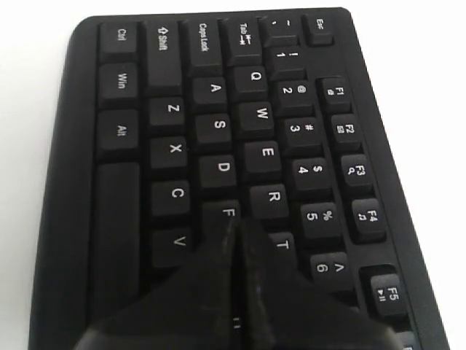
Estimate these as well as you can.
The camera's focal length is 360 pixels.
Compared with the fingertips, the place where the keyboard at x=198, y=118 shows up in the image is higher.
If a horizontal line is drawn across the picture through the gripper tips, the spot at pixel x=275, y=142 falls above it.
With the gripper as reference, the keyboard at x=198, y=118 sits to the left.
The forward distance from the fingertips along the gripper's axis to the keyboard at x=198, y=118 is 4.6 centimetres.
